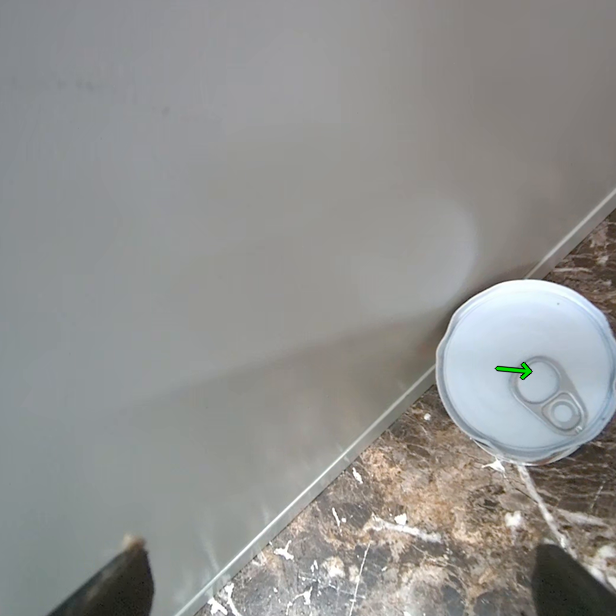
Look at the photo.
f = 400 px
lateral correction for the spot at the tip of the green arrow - right by 0.084 meters
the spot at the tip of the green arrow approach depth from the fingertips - 0.087 meters
